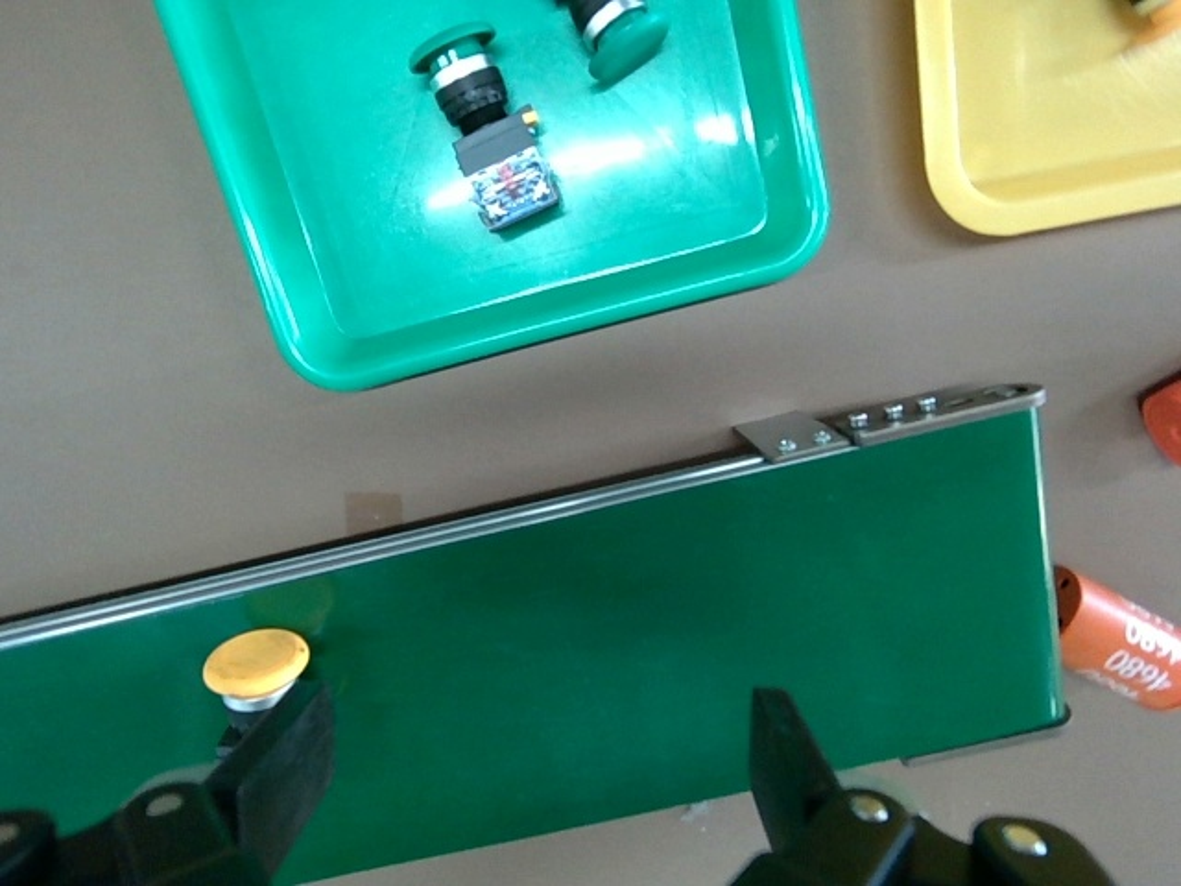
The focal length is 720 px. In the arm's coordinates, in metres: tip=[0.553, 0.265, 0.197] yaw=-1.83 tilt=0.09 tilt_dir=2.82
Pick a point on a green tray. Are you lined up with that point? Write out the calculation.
Green tray: at (687, 165)
Spot straight below the gripper: (567, 525)
Error right in the picture ≈ 0.056 m
Error up in the picture ≈ 0.150 m
Picture right, in the arm's axes = (cos(yaw), sin(yaw)) = (cos(-1.83), sin(-1.83)) = (-0.256, -0.967)
Picture up, in the arm's axes = (-sin(yaw), cos(yaw)) = (0.967, -0.256)
Move = error right × picture right + error up × picture up = 0.056 × (-0.256, -0.967) + 0.150 × (0.967, -0.256) = (0.131, -0.093) m
Target = tip + move = (0.553, 0.265) + (0.131, -0.093) = (0.684, 0.172) m
Distance to move = √(0.131² + (-0.093)²) = 0.161 m
Lined up (within 0.02 m)? 0.161 ≥ 0.02, so no
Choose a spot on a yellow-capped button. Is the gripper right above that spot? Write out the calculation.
Yellow-capped button: at (251, 665)
Spot straight below the gripper: (567, 525)
Error right in the picture ≈ -0.126 m
Error up in the picture ≈ -0.051 m
Picture right, in the arm's axes = (cos(yaw), sin(yaw)) = (cos(-1.83), sin(-1.83)) = (-0.256, -0.967)
Picture up, in the arm's axes = (-sin(yaw), cos(yaw)) = (0.967, -0.256)
Move = error right × picture right + error up × picture up = -0.126 × (-0.256, -0.967) + (-0.051) × (0.967, -0.256) = (-0.017, 0.135) m
Target = tip + move = (0.553, 0.265) + (-0.017, 0.135) = (0.536, 0.400) m
Distance to move = √((-0.017)² + 0.135²) = 0.136 m
Lined up (within 0.02 m)? 0.136 ≥ 0.02, so no
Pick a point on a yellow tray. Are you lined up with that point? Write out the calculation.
Yellow tray: at (1052, 124)
Spot straight below the gripper: (567, 525)
Error right in the picture ≈ 0.222 m
Error up in the picture ≈ 0.166 m
Picture right, in the arm's axes = (cos(yaw), sin(yaw)) = (cos(-1.83), sin(-1.83)) = (-0.256, -0.967)
Picture up, in the arm's axes = (-sin(yaw), cos(yaw)) = (0.967, -0.256)
Move = error right × picture right + error up × picture up = 0.222 × (-0.256, -0.967) + 0.166 × (0.967, -0.256) = (0.104, -0.257) m
Target = tip + move = (0.553, 0.265) + (0.104, -0.257) = (0.657, 0.008) m
Distance to move = √(0.104² + (-0.257)²) = 0.277 m
Lined up (within 0.02 m)? 0.277 ≥ 0.02, so no
